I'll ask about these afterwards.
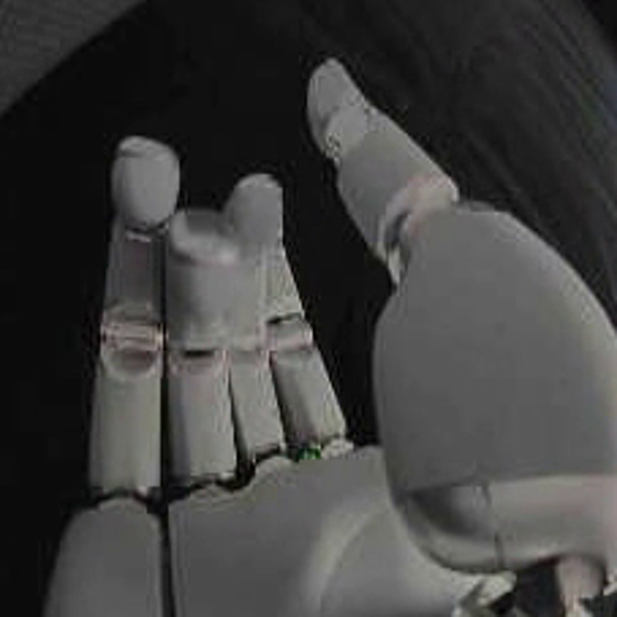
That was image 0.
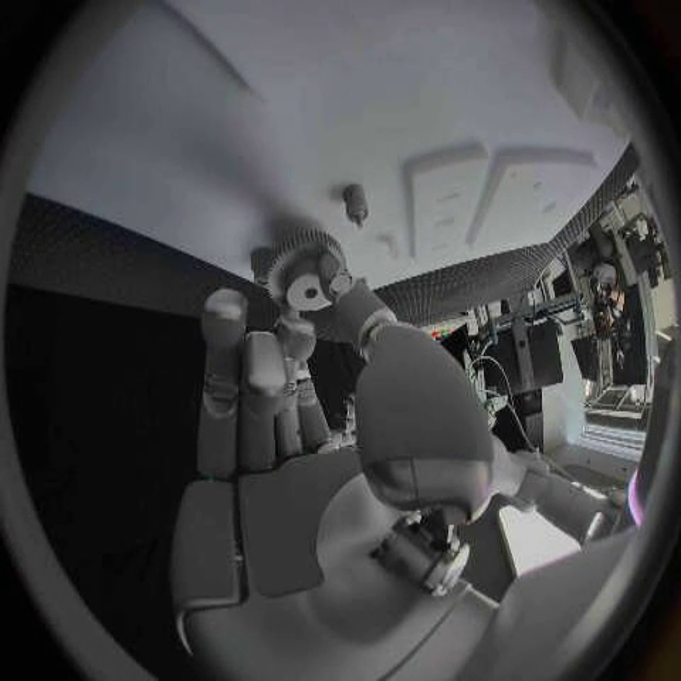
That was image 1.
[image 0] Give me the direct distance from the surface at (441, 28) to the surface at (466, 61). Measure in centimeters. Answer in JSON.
{"result_cm": 12.4}
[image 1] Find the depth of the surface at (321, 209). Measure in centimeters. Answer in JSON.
{"result_cm": 11.6}
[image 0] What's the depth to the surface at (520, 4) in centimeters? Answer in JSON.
{"result_cm": 130.2}
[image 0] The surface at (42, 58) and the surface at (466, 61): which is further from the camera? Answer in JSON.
{"result": "surface at (466, 61)"}
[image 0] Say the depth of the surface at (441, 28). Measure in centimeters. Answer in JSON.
{"result_cm": 101.0}
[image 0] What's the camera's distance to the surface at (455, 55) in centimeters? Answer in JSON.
{"result_cm": 101.6}
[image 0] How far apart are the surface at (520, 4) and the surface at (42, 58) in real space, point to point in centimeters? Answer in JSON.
{"result_cm": 192.5}
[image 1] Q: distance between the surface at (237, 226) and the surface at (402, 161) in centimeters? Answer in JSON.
{"result_cm": 10.9}
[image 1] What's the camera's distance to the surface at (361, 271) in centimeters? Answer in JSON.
{"result_cm": 21.0}
